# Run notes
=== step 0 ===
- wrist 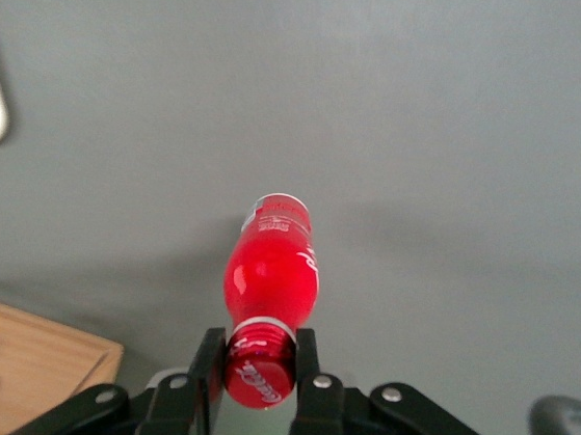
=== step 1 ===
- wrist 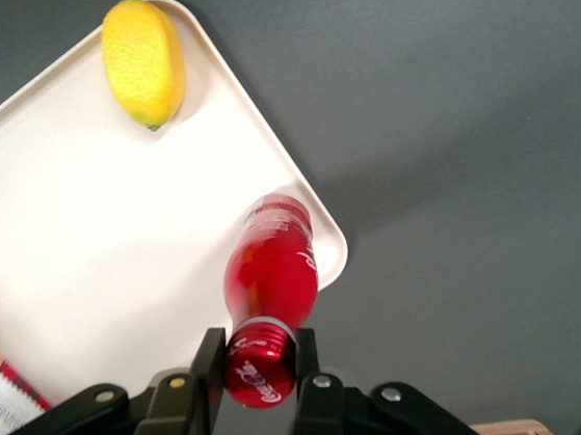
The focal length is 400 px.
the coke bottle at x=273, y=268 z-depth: 19 cm.
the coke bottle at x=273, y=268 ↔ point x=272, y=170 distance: 15 cm.
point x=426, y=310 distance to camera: 35 cm.
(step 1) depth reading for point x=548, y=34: 29 cm.
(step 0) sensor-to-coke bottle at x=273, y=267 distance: 18 cm.
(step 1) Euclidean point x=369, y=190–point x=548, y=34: 17 cm.
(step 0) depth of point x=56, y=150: 43 cm.
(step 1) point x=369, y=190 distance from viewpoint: 32 cm.
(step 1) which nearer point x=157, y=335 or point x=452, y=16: Point x=452, y=16.
